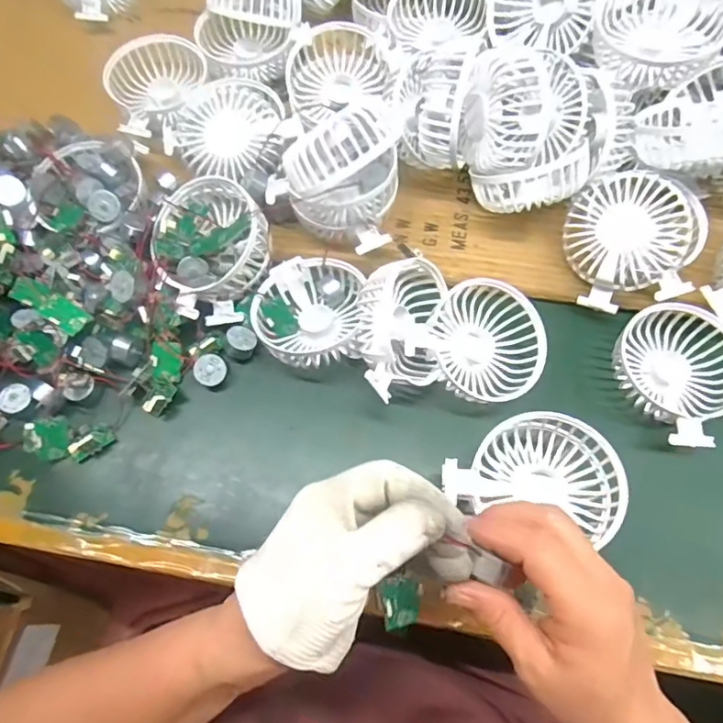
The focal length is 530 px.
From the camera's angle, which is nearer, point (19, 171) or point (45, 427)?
point (45, 427)

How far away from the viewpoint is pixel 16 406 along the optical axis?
38.6 cm

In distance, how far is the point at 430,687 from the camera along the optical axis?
1.323 ft

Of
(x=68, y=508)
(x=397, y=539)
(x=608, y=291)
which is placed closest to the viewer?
(x=397, y=539)

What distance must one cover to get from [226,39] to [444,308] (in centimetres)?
34.9

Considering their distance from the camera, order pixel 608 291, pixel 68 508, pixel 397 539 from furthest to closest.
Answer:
pixel 608 291, pixel 68 508, pixel 397 539

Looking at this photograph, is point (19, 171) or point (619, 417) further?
point (19, 171)

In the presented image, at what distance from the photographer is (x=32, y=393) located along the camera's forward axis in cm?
38.4

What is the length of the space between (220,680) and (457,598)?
0.12 meters

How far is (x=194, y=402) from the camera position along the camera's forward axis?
40.2 cm

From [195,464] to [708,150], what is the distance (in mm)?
458

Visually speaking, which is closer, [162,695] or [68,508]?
[162,695]

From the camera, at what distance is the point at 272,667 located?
24.4 centimetres

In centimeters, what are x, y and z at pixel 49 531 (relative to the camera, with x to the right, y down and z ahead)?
(-21.6, 11.8, 36.7)

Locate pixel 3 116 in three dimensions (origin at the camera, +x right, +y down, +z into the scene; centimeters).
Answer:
(-33.2, -22.7, 49.3)

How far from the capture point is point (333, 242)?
0.44 meters

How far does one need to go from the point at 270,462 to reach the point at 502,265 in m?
0.24

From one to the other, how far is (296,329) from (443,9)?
33.1 centimetres

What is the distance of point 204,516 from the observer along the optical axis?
0.37 metres

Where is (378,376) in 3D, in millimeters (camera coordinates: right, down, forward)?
(11, 10, 352)

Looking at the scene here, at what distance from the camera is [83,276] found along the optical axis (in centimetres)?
41.0

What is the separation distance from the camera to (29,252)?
16.30 inches

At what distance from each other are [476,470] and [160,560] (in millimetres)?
220
